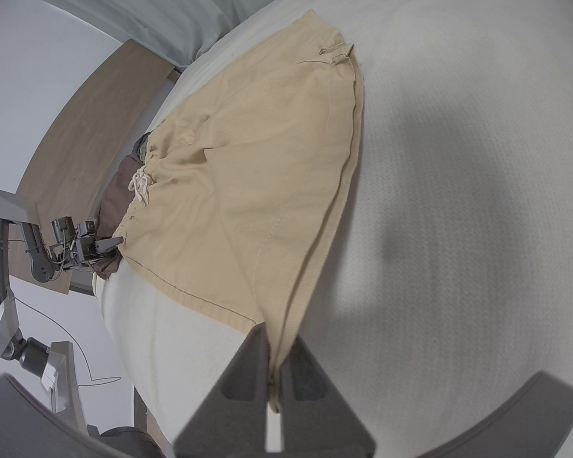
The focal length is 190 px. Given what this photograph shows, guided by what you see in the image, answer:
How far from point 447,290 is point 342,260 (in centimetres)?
5.1

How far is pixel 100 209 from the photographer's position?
16.28 inches

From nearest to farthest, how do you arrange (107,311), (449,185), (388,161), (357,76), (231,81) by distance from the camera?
(449,185) < (388,161) < (357,76) < (231,81) < (107,311)

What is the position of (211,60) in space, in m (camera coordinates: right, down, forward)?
(-0.275, -0.635, 0.552)

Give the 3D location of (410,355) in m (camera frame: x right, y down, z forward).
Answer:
(0.053, 0.054, 0.066)

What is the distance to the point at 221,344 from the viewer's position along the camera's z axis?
12.4 centimetres

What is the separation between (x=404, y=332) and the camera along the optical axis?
2.80 inches

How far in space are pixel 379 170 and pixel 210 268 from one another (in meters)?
0.135

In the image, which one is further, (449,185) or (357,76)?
(357,76)

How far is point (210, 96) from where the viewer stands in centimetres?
24.7

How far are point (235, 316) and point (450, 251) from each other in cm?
12.3

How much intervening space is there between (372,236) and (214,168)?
12.8cm

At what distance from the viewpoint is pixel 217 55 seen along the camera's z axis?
533 mm

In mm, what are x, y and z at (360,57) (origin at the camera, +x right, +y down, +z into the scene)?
(68, -148, 129)

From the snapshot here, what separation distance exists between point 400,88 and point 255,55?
0.822 feet

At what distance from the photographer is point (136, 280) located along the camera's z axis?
0.260 meters

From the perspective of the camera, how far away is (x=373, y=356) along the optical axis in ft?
0.245

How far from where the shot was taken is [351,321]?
0.281 ft

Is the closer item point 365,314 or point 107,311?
point 365,314

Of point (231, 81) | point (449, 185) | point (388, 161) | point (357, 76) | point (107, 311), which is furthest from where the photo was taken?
point (107, 311)

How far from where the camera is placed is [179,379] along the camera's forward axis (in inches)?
5.33

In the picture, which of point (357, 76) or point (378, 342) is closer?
point (378, 342)

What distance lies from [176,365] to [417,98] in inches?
11.19
